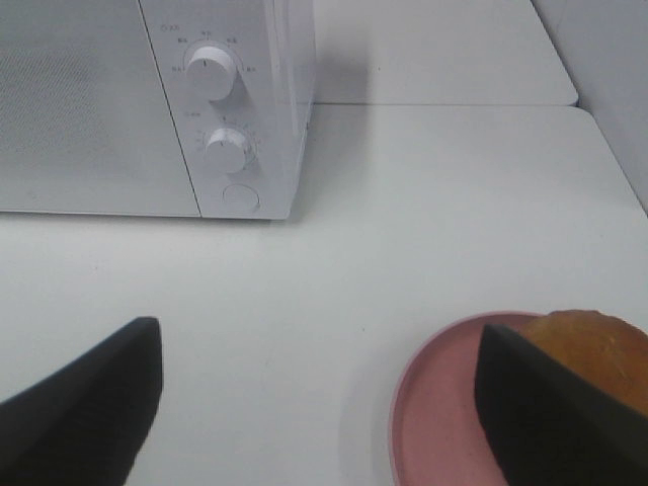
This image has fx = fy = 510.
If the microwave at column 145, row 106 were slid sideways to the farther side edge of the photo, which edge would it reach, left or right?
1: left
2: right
2
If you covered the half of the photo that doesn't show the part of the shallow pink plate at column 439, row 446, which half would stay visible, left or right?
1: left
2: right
2
